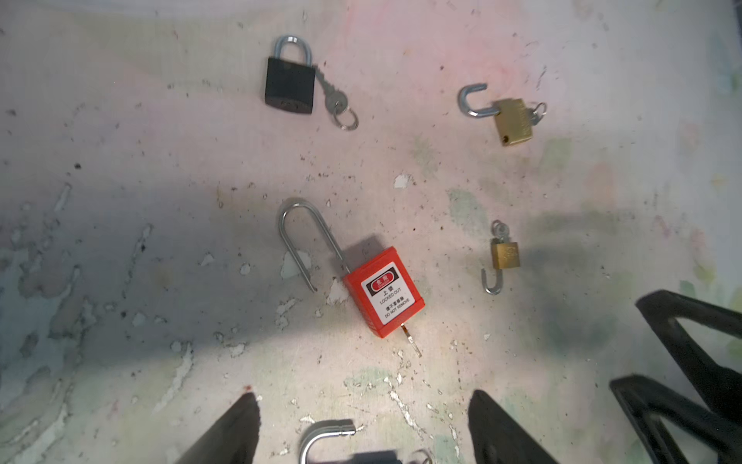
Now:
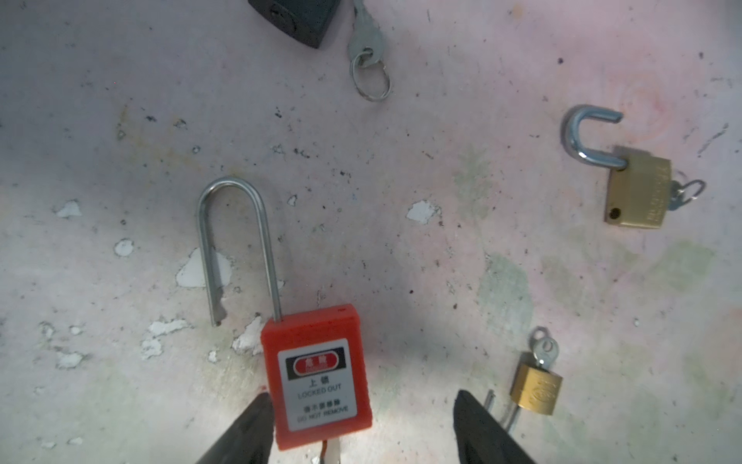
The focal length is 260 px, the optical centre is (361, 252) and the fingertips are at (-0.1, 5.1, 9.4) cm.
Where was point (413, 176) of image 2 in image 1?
[388, 163]
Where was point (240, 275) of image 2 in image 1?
[315, 259]
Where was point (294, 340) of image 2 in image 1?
[366, 273]
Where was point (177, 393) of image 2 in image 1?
[306, 344]
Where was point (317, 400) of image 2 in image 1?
[391, 301]
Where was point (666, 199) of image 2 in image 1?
[529, 120]
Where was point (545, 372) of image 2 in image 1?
[506, 243]
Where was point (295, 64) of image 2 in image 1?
[301, 127]
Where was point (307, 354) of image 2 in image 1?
[376, 278]
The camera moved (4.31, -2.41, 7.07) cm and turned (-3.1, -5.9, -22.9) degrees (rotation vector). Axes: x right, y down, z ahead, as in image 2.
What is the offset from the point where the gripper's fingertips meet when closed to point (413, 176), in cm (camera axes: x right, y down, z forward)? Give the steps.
Same point in image 1: (388, 163)
Lens distortion: small, but non-square pixels can throw off triangulation
Estimated depth: about 12.6 cm
Right of the camera: about 2.5 cm
Down from the camera: about -3.5 cm
From the fingertips = (right, down, depth) - fingertips = (2.5, -3.5, 12.6) - (-0.1, 5.1, 9.4) = (2.6, -8.6, 3.2) cm
Would the fingertips close on that exact spot? no
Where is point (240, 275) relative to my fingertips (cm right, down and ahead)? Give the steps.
Same point in image 1: (315, 259)
Lens distortion: small
Without the rotation = (315, 259) rotated by (3.1, 5.9, 22.9) degrees = (345, 232)
Parallax in x = 345 - 240 = 105 px
Pixels from centre = 345 - 361 = -16 px
Depth = (focal length * move right - pixels from centre * move ahead) / parallax = (260 * 4.31 - (-16) * 7.07) / 105 = (1120.6 - (-113.12)) / 105 = 1233.72 / 105 = 11.7 cm
Right of the camera = (x - centre x) * depth / focal length = (240 - 361) * 11.7 / 260 = -5.4 cm
Down from the camera = (y - centre y) * depth / focal length = (275 - 252) * 11.7 / 260 = 1.0 cm
From the fingertips = (right, down, depth) - fingertips = (-5.4, 1.0, 11.7) - (-0.1, 5.1, 9.4) = (-5.3, -4.1, 2.3) cm
Would the fingertips close on that exact spot? no
